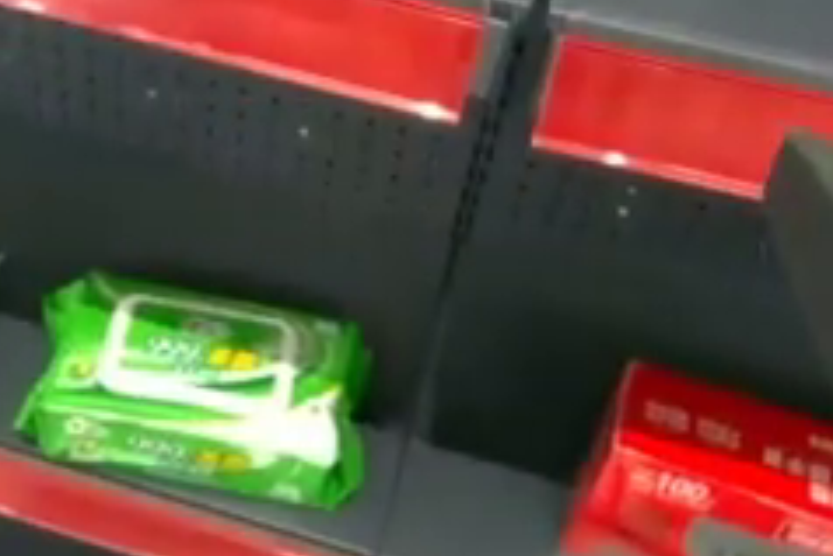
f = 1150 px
which way does the green wipes pack move in the image to get to the red box at pixel (729,480), up or down?

down

Keeping the camera still, which direction would the green wipes pack have to move to be centred left-to-right in the image? Answer left or right.

right

To sit in the horizontal centre of the image, should the red box at pixel (729,480) move right or left?

left

Can you confirm whether the green wipes pack is narrower than 26 centimetres? Reply YES or NO.

YES.

